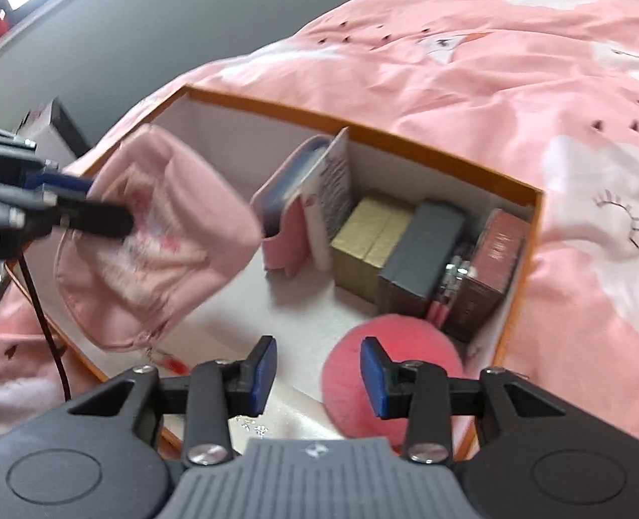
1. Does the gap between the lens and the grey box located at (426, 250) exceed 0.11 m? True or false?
True.
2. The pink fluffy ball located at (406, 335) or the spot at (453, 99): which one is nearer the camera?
The pink fluffy ball located at (406, 335).
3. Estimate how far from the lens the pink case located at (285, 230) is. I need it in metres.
0.268 m.
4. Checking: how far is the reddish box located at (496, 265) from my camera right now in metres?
0.212 m.
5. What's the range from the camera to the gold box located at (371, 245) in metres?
0.268 m.
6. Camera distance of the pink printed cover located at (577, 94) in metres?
0.309 m.
